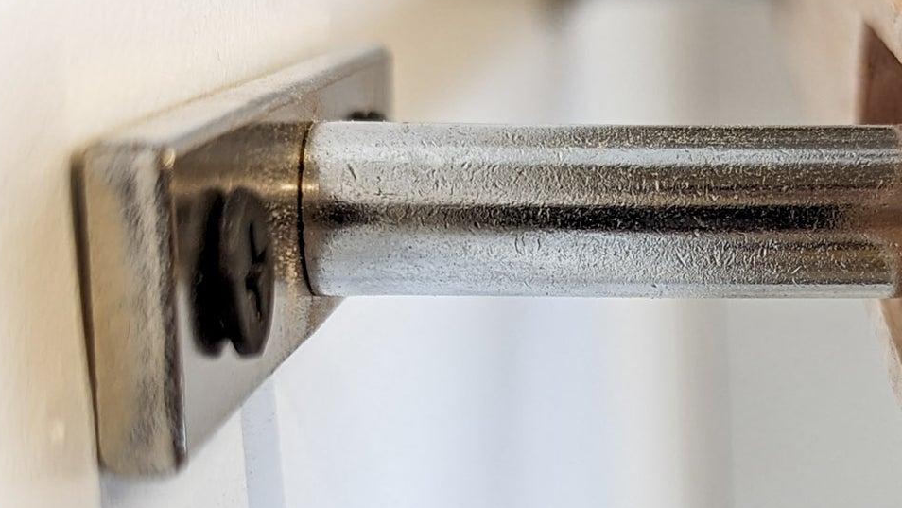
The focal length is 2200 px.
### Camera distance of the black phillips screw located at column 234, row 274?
15.6 cm

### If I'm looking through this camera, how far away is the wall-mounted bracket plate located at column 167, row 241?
14.8 cm

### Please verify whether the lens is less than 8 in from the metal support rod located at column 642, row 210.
yes

